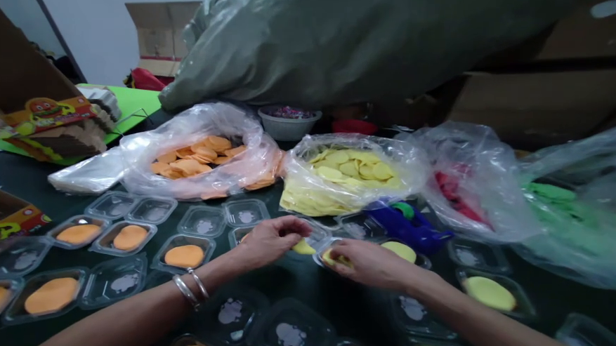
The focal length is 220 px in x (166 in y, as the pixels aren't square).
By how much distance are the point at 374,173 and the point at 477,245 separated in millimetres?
295

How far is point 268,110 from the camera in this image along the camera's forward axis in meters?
0.916

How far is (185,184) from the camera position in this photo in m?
0.467

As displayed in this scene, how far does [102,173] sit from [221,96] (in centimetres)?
54.2

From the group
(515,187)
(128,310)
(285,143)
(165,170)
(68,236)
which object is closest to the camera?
(128,310)

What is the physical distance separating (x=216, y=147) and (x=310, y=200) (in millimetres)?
404

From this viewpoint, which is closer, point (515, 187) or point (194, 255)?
point (194, 255)

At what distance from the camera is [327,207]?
0.499 meters

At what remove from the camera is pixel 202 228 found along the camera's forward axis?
40.5 cm

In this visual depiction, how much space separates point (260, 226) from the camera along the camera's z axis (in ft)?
0.955

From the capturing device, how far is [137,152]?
1.471ft

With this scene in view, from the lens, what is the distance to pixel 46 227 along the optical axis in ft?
1.111

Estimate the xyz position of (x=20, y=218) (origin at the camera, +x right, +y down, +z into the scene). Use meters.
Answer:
(-0.521, 0.103, 0.296)

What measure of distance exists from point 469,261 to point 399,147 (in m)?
0.336

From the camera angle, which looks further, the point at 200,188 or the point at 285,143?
the point at 285,143

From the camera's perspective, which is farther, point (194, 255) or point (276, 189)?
point (276, 189)

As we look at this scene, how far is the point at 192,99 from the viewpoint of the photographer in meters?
0.774

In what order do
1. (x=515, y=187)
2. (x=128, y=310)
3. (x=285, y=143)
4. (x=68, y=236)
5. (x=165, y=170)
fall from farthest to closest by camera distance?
(x=285, y=143)
(x=165, y=170)
(x=515, y=187)
(x=68, y=236)
(x=128, y=310)

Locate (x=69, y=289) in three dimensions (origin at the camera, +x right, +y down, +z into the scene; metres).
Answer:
(-0.343, 0.223, 0.233)

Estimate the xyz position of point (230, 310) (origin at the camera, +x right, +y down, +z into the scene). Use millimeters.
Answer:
(-106, 257, 271)

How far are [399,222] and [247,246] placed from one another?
31.8 centimetres

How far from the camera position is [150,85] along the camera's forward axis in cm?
176.0

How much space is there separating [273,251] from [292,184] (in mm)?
279
